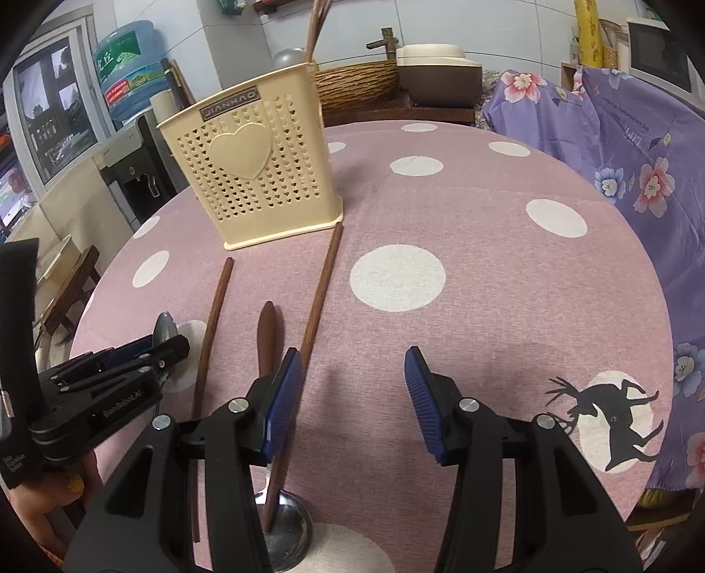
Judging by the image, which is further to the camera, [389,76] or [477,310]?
[389,76]

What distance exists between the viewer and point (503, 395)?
12.6cm

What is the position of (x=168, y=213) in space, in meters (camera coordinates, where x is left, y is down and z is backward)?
(0.362, -0.139, -0.427)

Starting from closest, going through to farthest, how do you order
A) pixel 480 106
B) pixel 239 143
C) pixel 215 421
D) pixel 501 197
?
pixel 215 421, pixel 239 143, pixel 501 197, pixel 480 106

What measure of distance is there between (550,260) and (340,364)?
0.187 m

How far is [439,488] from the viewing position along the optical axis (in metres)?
0.100

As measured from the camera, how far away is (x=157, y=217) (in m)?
0.430

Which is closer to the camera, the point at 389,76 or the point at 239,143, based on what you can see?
the point at 239,143

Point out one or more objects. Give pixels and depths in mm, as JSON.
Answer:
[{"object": "wooden spoon", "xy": [268, 340], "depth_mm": 174}, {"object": "cream utensil holder", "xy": [260, 176], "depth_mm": 219}]

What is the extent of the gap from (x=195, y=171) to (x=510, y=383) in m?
0.297

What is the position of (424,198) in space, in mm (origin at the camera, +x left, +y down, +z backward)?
(-76, -91, -272)

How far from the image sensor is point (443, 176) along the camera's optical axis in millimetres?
303

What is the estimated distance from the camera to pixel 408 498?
3.94 inches

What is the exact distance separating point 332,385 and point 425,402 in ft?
0.256

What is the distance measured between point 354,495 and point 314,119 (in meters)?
0.253

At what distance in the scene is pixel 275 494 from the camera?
106mm

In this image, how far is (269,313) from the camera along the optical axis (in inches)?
7.39

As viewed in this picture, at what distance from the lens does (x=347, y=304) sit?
19.4 centimetres
